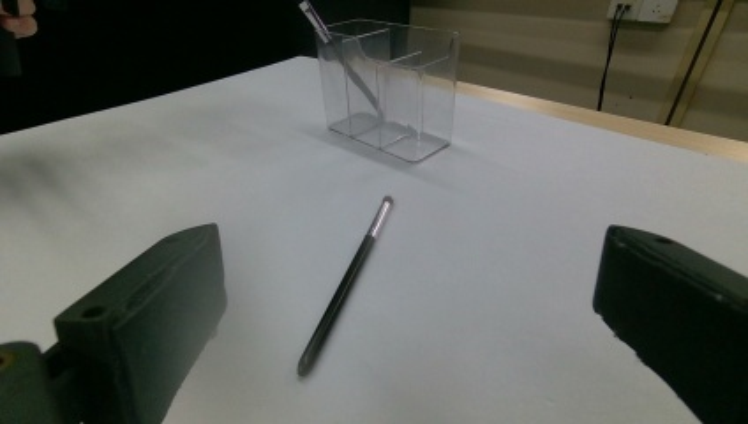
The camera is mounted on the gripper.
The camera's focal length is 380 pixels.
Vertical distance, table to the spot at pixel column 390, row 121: 1.3 inches.
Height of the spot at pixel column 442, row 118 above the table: 1.3 inches.
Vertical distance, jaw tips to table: 3.8 inches.
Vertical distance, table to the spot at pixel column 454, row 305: 0.0 inches.
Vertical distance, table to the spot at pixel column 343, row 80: 2.4 inches.
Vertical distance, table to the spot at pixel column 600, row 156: 0.0 inches.
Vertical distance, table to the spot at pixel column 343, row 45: 3.6 inches.
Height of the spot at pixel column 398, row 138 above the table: 0.8 inches.
